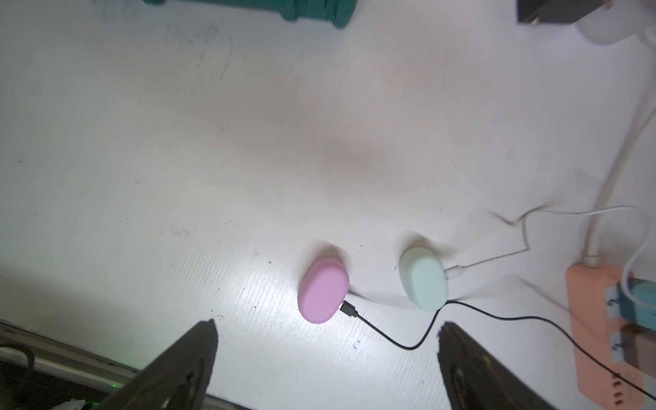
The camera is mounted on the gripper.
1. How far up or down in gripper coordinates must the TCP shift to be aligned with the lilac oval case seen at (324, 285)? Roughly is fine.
Down by 0.08 metres.
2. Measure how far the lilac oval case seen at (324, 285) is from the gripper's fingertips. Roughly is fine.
0.13 metres.
